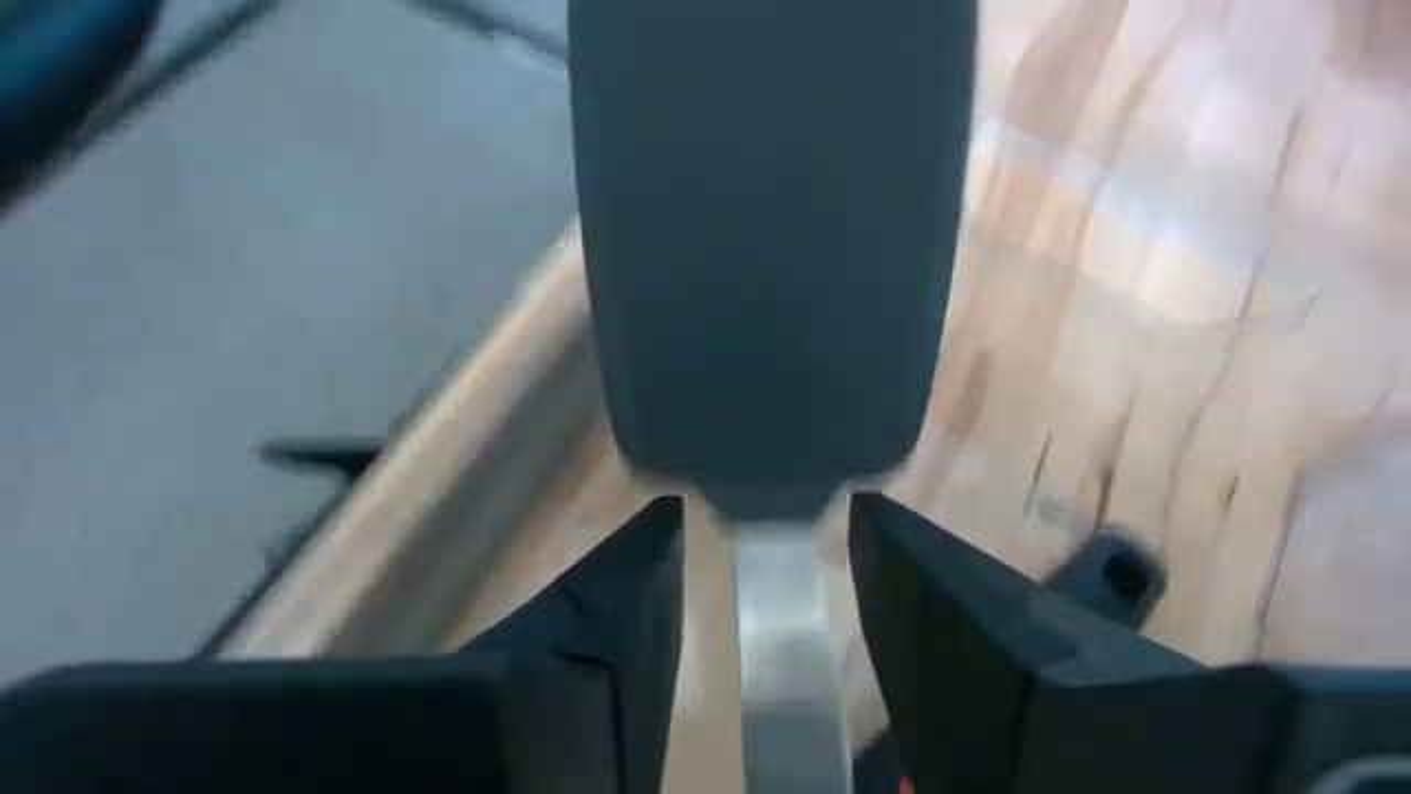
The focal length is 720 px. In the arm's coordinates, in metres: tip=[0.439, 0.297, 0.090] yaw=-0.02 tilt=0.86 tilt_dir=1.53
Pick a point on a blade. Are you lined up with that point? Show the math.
Blade: at (770, 243)
Where the gripper would land if it went straight down: (743, 641)
Offset right in the picture ~ 0.000 m
Offset up in the picture ~ 0.045 m
Picture right, in the arm's axes = (cos(yaw), sin(yaw)) = (cos(-0.02), sin(-0.02)) = (1.000, -0.020)
Picture up, in the arm's axes = (-sin(yaw), cos(yaw)) = (0.020, 1.000)
Move = offset right * picture right + offset up * picture up = 0.000 * (1.000, -0.020) + 0.045 * (0.020, 1.000) = (0.001, 0.045) m
Target = tip + move = (0.439, 0.297) + (0.001, 0.045) = (0.440, 0.342) m
Length of the move = sqrt(0.001**2 + 0.045**2) = 0.045 m
Lined up (within 0.02 m)? 0.045 >= 0.02, so no
